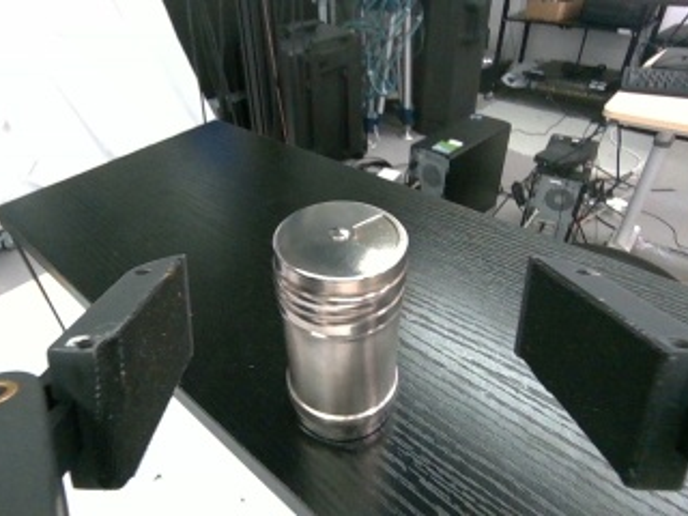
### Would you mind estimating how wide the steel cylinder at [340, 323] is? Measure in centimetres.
3.6 cm

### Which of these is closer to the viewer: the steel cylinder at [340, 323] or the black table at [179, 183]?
the steel cylinder

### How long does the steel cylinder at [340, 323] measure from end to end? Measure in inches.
3.5 in

